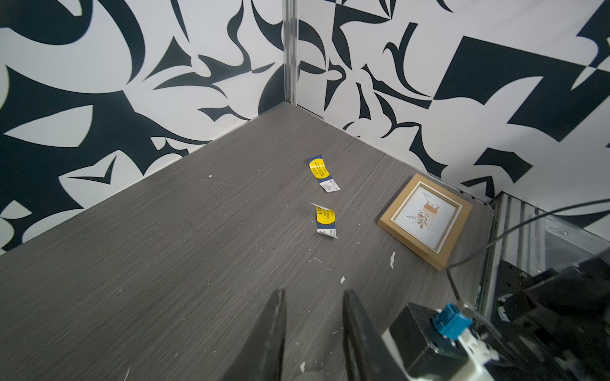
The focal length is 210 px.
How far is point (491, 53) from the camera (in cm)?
44.6
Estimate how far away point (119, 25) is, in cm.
39.0
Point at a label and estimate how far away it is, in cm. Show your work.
Location: (320, 172)
Opposite edges: (312, 157), (332, 191)
Span in pixels = sqrt((332 - 312)**2 + (191 - 157)**2) = 39 px
Physical span ~ 11.0 cm
Distance = focal length * physical span / span in pixels = 210 * 11.0 / 39 = 59.2 cm
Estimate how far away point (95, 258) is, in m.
0.388
